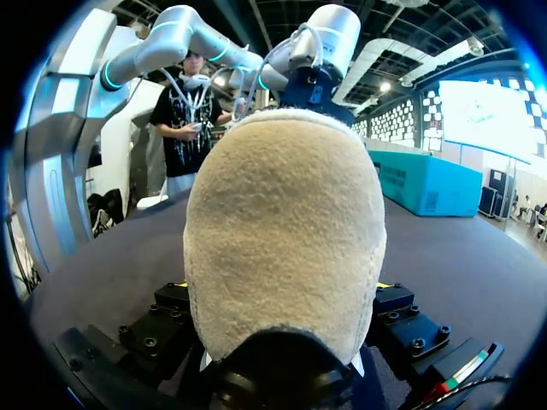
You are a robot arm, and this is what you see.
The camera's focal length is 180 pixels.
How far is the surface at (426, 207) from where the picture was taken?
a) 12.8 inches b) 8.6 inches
a
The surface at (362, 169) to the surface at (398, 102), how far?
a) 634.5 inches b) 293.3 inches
b
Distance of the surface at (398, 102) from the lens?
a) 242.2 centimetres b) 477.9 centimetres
b
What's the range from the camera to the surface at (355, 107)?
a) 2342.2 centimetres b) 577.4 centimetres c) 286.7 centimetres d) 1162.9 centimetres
b
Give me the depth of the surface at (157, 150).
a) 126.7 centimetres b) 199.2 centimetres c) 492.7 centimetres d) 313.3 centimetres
b
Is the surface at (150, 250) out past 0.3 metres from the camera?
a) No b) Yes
a
